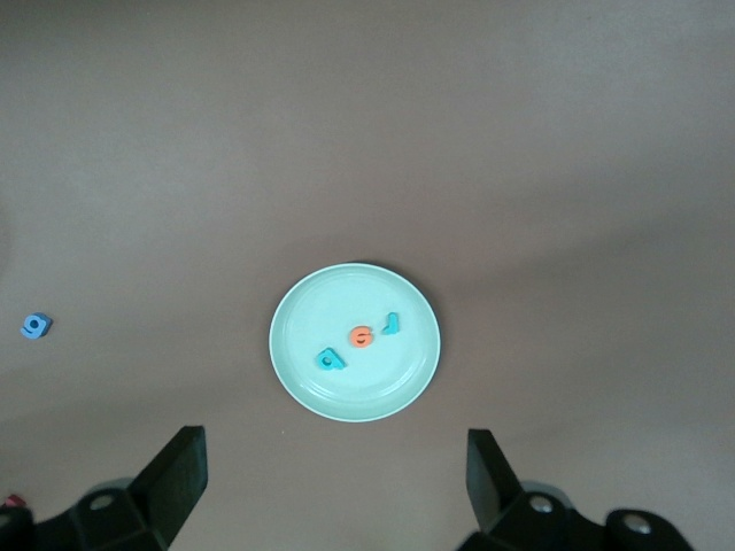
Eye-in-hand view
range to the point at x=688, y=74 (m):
0.460
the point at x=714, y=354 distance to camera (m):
0.538
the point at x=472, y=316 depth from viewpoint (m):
0.531
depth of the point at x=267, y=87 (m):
0.470
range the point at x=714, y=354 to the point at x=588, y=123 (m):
0.326
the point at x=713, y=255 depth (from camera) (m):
0.507
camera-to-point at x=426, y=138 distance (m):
0.480
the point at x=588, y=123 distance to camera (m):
0.473
